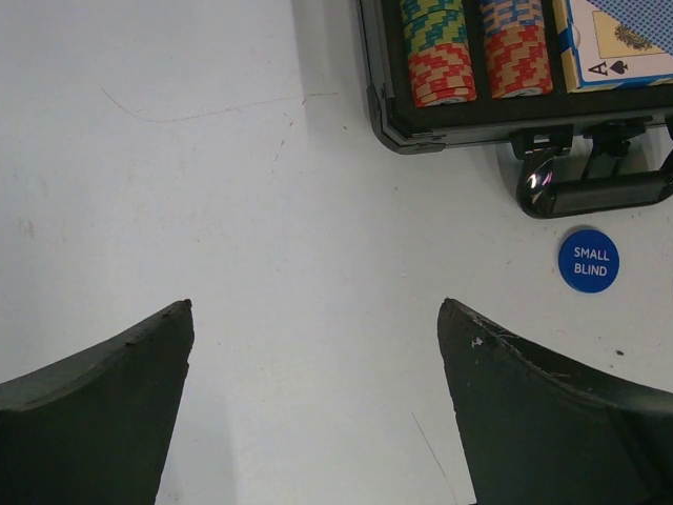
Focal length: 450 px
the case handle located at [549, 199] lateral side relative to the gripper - right
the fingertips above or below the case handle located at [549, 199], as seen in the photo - below
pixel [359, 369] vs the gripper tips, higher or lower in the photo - lower
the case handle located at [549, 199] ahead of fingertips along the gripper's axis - 15.2 centimeters
